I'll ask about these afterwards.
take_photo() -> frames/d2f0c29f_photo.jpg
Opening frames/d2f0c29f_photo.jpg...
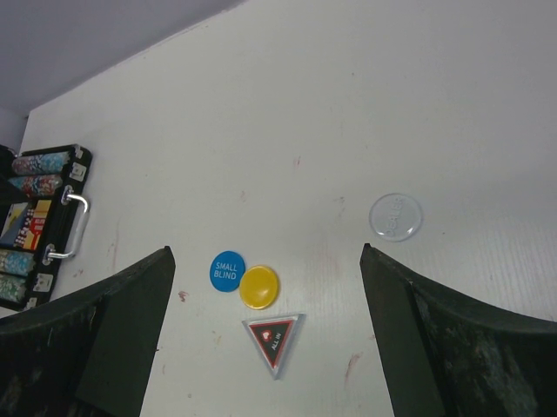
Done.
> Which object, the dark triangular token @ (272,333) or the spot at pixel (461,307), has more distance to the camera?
the dark triangular token @ (272,333)
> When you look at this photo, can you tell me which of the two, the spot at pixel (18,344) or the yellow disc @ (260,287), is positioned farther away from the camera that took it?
the yellow disc @ (260,287)
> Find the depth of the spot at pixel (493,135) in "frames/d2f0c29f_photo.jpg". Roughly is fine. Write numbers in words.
thirty-two centimetres
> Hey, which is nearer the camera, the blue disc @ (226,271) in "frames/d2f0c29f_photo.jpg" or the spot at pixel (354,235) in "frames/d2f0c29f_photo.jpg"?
the spot at pixel (354,235) in "frames/d2f0c29f_photo.jpg"
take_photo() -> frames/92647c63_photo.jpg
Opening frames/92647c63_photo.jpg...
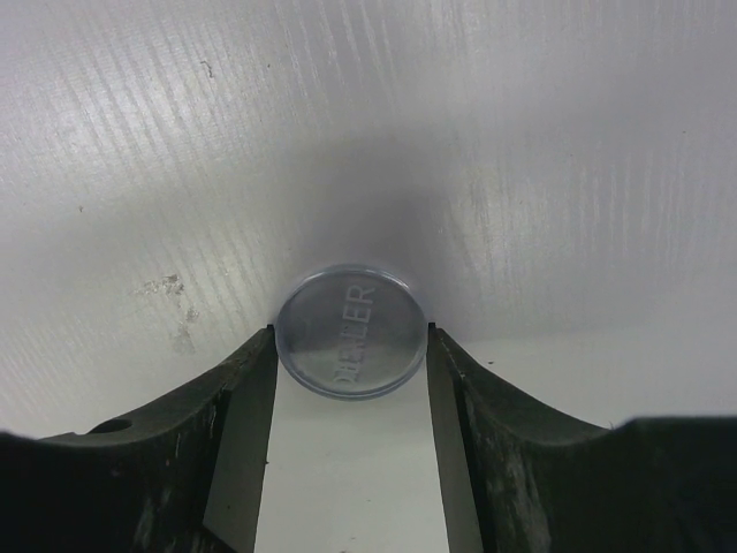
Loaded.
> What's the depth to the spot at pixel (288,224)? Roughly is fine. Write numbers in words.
thirteen centimetres
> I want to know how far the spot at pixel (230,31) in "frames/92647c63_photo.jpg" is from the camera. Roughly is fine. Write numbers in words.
eleven centimetres
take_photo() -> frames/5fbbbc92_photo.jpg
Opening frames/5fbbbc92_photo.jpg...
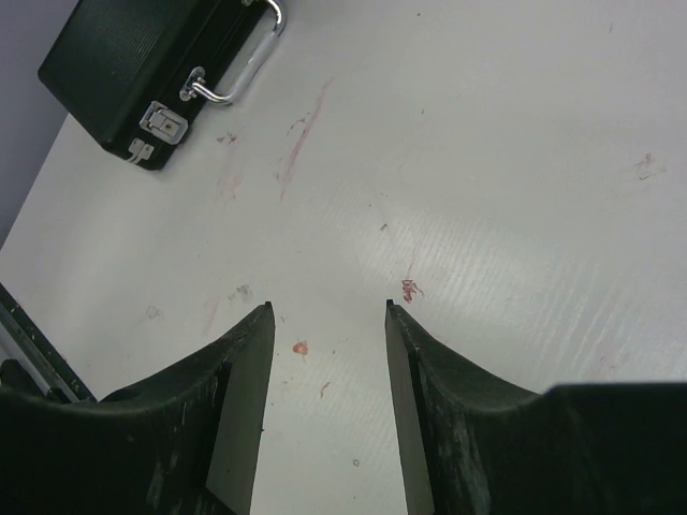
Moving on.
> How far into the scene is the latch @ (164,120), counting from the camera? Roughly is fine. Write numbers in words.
thirty-nine centimetres
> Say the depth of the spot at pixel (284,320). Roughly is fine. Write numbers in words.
thirty-two centimetres
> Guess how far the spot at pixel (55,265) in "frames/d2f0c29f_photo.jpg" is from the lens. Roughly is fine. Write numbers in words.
fifty-eight centimetres
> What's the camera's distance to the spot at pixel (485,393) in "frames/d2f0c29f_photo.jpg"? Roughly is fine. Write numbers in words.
six centimetres
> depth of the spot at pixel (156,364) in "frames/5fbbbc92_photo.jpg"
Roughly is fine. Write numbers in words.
thirty-eight centimetres
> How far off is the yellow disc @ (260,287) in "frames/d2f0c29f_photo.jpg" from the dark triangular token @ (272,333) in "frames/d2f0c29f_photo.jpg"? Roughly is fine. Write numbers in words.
five centimetres
